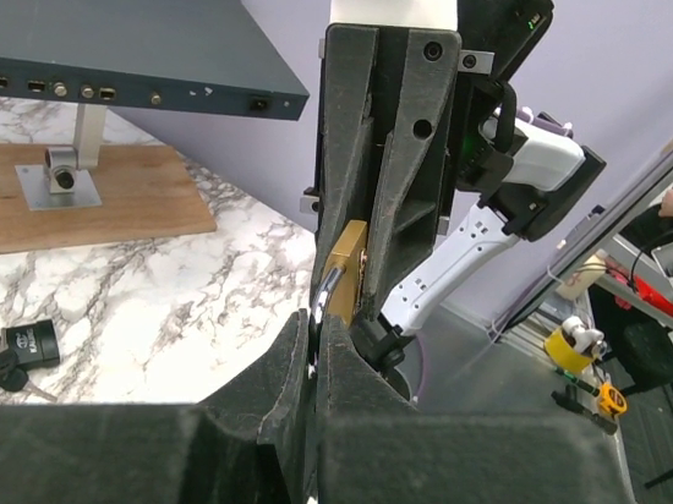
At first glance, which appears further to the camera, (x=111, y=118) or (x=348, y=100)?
(x=111, y=118)

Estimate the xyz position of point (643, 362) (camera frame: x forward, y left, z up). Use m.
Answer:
(1.501, -0.979, -0.354)

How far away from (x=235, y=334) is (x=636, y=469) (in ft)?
7.099

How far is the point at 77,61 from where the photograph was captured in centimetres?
46.7

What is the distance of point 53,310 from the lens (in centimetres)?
61.3

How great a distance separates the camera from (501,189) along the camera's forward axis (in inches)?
22.44

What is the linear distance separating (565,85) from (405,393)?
531 millimetres

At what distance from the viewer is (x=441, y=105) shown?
19.8 centimetres

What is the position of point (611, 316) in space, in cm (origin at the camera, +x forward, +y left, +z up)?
(148.2, -86.1, -20.2)

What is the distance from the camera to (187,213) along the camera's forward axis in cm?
82.2

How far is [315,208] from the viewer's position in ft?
0.846

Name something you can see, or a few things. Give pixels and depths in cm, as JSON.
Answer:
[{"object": "wooden board", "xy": [74, 228], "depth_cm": 70.0}, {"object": "steel shackle", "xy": [326, 292], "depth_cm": 15.9}]

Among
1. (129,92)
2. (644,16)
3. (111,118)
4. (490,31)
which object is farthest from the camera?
(111,118)

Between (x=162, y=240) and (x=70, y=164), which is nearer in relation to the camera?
(x=70, y=164)

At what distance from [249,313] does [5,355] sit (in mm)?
321

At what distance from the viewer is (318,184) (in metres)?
0.252

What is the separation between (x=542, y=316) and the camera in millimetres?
1086

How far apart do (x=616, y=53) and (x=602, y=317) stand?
3.461 ft
